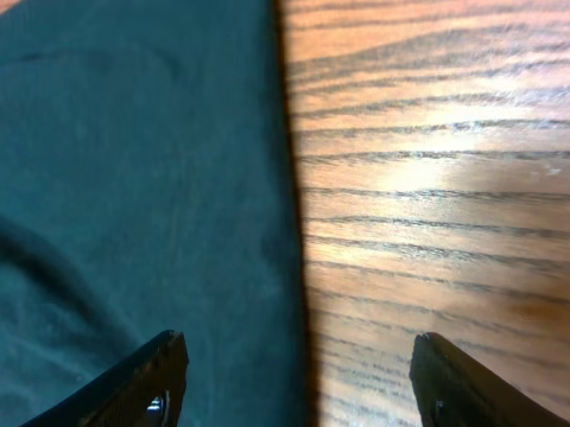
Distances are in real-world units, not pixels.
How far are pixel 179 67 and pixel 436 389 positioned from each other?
14.7 centimetres

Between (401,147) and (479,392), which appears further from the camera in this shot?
(401,147)

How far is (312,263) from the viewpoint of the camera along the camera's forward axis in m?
0.140

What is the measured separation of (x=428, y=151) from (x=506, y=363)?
67 millimetres

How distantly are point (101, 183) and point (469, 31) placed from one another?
16.6 cm

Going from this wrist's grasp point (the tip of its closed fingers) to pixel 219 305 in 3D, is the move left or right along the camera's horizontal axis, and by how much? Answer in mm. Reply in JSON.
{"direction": "left", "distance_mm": 30}

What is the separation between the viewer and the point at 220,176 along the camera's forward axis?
0.153 m

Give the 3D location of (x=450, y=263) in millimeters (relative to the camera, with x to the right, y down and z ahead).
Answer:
(51, 16, 117)

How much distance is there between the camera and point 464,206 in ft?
0.374

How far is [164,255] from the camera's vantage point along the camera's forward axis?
171mm

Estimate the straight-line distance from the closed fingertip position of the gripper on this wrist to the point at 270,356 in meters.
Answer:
0.055

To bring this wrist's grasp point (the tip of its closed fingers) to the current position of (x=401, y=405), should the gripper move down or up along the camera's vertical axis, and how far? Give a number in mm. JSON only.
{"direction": "down", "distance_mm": 29}

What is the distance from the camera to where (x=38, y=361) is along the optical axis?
20.8 centimetres

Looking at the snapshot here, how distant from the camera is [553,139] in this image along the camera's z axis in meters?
0.102

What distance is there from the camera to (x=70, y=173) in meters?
0.197

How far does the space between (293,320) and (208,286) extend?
0.132 ft

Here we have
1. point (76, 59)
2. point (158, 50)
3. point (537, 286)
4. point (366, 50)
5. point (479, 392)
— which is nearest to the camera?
point (479, 392)

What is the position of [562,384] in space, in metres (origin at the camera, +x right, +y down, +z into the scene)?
(0.077, 0.048, 0.104)

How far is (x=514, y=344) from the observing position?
10.9 centimetres

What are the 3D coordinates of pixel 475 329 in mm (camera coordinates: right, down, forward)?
(58, 35, 114)

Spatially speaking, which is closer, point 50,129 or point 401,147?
point 401,147

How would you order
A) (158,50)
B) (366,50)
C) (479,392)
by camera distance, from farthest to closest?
1. (158,50)
2. (366,50)
3. (479,392)

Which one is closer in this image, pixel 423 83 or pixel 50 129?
pixel 423 83

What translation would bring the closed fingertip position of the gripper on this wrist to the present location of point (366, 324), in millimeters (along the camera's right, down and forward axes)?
(25, 4, 36)

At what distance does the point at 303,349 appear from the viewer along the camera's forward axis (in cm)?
14.3

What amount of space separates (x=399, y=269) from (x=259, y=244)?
5.2cm

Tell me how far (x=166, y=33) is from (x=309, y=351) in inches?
5.55
